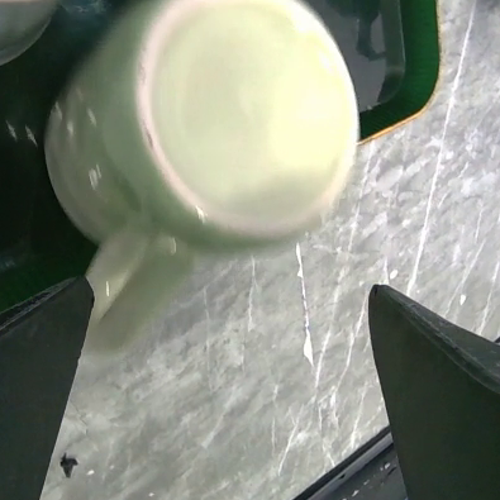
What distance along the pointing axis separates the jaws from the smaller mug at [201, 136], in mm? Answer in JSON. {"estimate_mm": 22}
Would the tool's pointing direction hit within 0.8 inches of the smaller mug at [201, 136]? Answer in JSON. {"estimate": false}
